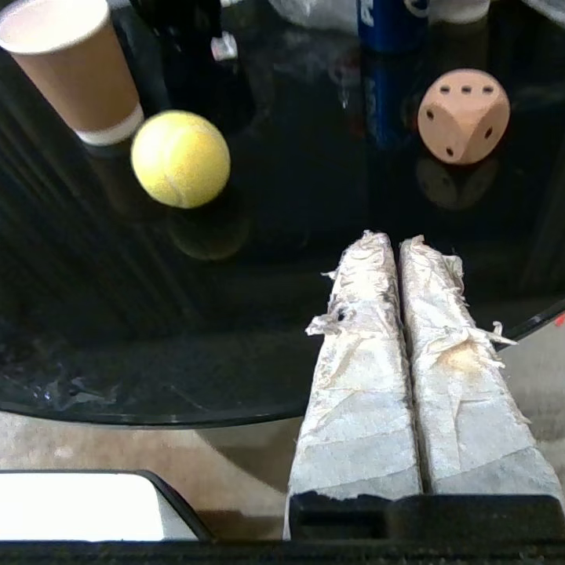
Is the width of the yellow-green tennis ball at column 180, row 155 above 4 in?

Nope

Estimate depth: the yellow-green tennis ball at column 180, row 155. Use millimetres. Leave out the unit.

331

